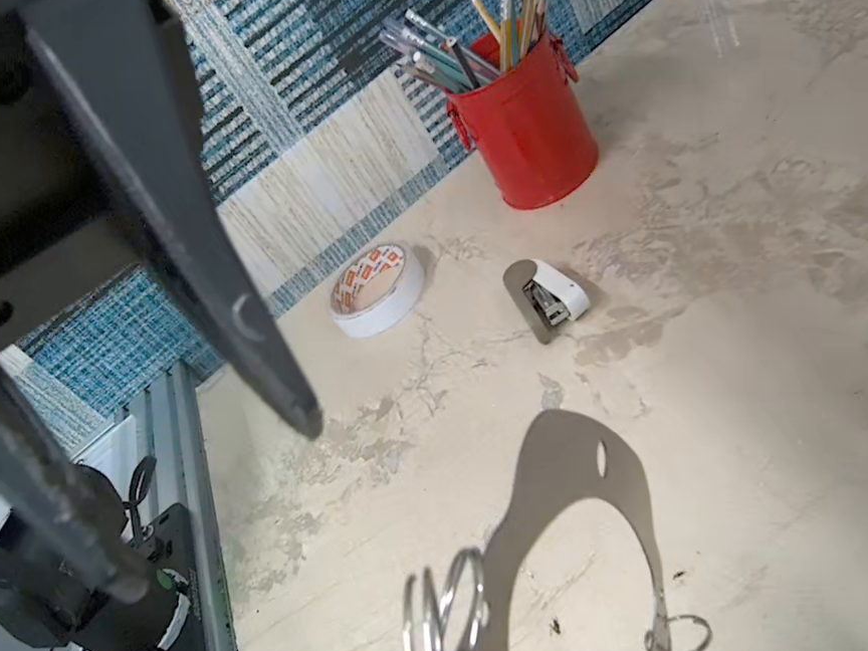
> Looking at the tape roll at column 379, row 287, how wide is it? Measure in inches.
3.4 in
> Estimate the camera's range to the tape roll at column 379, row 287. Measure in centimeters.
59.6 cm
